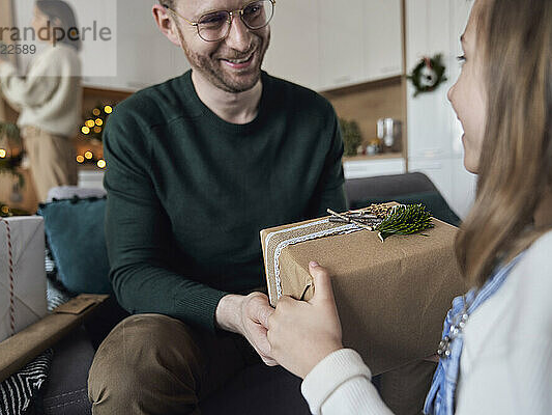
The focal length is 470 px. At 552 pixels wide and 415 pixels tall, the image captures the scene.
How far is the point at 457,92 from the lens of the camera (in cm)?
43

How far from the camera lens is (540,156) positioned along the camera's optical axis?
1.17 ft

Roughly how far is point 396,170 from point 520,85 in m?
2.97

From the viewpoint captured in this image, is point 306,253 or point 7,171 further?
point 7,171

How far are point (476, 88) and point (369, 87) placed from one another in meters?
3.21

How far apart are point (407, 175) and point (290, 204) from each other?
93 cm

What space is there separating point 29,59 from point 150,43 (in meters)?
1.27

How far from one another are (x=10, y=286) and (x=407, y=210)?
0.62 meters

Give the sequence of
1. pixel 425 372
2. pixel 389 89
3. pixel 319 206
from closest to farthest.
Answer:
pixel 425 372 < pixel 319 206 < pixel 389 89

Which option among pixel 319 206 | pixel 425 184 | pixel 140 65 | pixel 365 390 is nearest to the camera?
pixel 365 390

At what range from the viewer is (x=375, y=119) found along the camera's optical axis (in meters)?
3.56

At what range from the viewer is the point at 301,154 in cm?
93

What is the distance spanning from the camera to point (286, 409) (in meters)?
0.77

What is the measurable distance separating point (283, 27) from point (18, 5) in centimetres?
132

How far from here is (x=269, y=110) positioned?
0.94m

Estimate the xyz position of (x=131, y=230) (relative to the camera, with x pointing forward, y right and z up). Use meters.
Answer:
(0.80, -0.25, -0.04)

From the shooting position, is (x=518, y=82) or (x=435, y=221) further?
(x=435, y=221)

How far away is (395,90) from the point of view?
3.41 m

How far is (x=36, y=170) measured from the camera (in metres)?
2.22

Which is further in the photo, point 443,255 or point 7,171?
point 7,171

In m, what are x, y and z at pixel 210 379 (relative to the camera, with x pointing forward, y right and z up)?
(0.73, -0.10, -0.27)

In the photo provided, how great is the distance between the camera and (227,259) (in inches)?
34.3

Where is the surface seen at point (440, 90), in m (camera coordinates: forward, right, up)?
(3.00, 1.06, 0.75)
